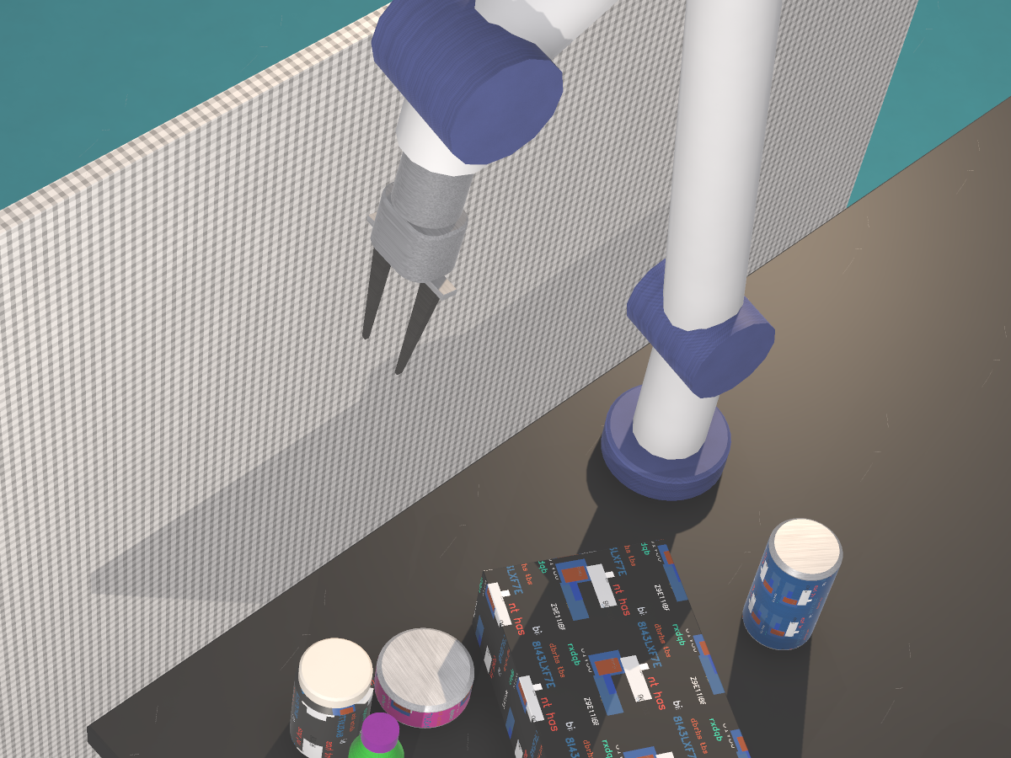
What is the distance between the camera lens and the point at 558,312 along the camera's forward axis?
2.63 meters

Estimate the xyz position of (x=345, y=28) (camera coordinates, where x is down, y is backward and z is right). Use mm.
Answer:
(-300, -1982, -137)

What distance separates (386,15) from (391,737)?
23.41 inches

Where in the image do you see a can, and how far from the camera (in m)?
(424, 678), 1.995 m

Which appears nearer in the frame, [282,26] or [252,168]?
[252,168]

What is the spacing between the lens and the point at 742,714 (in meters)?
2.05

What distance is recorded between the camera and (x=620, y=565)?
2034 millimetres

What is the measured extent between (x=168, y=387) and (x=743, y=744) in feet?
2.02

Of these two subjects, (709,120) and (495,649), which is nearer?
(709,120)

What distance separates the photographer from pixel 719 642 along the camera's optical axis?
2.10 metres

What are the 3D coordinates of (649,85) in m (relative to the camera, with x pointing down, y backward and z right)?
(-0.307, -2.426, 0.150)

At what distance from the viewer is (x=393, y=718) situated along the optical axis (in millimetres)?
1851

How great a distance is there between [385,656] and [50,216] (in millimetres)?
482

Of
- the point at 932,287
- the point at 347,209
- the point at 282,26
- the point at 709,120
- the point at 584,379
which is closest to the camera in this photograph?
the point at 709,120

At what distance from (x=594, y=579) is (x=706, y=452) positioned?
0.745ft

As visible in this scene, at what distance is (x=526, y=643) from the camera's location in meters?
1.97

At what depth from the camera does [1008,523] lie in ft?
7.30

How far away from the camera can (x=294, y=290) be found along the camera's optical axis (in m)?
2.17
